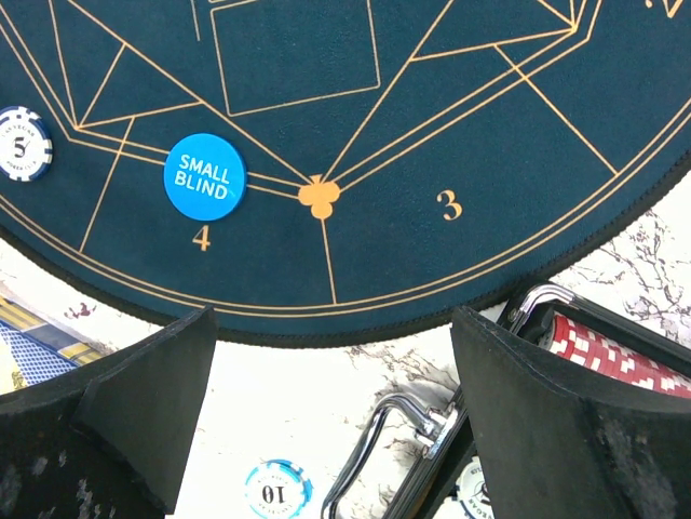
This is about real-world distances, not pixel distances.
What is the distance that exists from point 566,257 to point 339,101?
0.15 meters

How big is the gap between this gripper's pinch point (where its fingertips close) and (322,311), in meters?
0.11

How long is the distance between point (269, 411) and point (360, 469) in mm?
68

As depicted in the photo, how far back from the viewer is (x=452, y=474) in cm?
21.9

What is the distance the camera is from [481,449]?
0.381 feet

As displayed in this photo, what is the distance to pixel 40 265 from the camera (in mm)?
276

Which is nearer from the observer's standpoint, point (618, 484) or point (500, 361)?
point (618, 484)

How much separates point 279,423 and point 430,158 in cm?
18.9

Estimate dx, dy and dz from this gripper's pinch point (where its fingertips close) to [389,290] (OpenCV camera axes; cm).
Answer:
(2.9, -0.3, 9.8)

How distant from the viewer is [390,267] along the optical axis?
0.24m

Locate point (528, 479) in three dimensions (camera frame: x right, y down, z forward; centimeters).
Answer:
(3.7, 4.4, 8.5)

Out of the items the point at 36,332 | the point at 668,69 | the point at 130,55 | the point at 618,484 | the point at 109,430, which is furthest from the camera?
the point at 36,332

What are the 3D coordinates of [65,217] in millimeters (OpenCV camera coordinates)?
(-182, -29, 268)

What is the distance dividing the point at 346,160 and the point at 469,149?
0.223ft

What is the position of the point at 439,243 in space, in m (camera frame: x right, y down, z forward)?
(0.051, -0.011, 0.240)

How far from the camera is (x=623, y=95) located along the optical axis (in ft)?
0.71

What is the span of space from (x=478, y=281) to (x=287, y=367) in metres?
0.13

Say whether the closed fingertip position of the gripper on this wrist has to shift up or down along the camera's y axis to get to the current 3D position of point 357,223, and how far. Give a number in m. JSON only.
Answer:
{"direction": "up", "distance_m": 0.042}

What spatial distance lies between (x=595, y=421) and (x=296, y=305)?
20.6cm

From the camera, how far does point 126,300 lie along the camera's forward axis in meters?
0.27

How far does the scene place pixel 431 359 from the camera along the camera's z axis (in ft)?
0.83

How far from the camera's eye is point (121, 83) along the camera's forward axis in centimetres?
25.1

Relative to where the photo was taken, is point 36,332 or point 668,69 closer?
point 668,69

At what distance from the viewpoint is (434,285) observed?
24.3cm

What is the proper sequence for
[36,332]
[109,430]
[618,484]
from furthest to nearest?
[36,332]
[109,430]
[618,484]

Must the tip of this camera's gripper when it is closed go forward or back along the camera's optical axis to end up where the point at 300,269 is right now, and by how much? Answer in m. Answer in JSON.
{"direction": "forward", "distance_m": 0.103}

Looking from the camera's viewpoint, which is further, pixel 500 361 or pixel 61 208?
pixel 61 208
